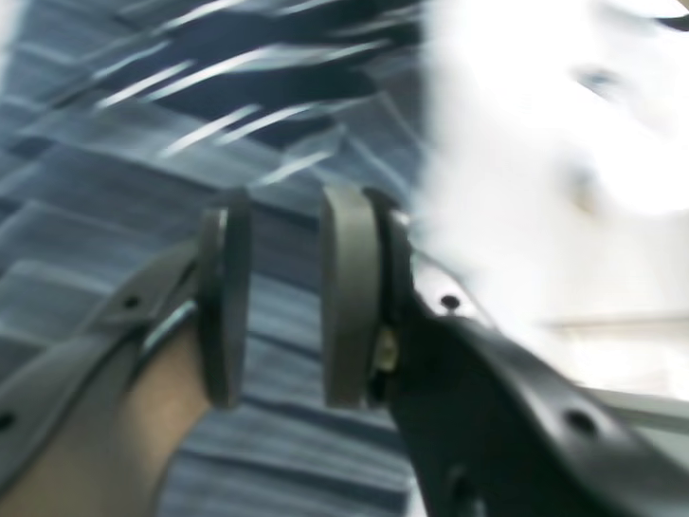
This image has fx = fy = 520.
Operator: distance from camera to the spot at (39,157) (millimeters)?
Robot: 189
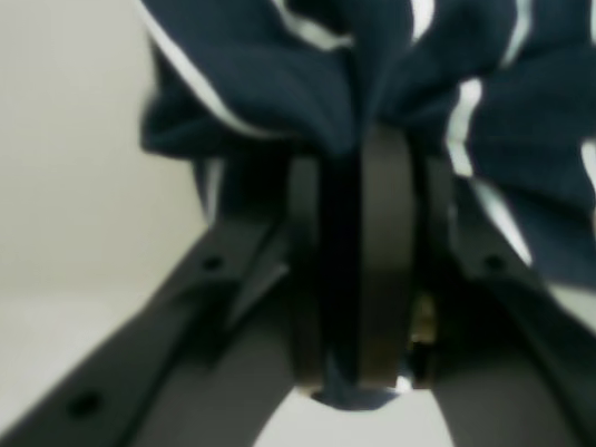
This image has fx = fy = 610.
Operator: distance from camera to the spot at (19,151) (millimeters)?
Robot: 191
